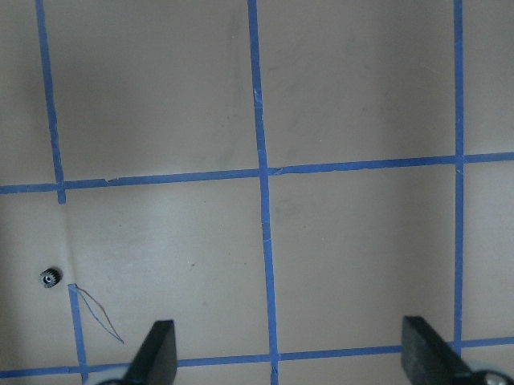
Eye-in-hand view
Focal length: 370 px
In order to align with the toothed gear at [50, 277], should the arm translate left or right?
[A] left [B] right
A
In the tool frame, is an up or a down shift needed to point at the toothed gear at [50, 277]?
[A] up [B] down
B
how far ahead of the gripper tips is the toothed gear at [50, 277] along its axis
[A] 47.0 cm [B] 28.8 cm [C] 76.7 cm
B
